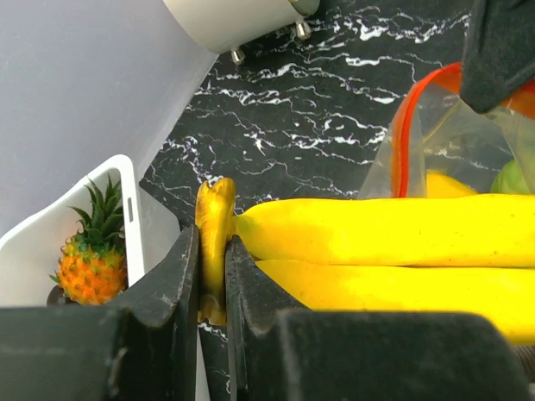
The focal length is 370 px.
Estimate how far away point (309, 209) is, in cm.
18.8
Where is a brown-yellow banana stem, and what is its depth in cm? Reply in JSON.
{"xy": [216, 197], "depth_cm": 14.4}
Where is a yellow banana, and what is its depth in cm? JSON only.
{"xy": [487, 230], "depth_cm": 15.4}
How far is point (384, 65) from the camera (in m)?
0.506
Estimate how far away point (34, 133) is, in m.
0.583
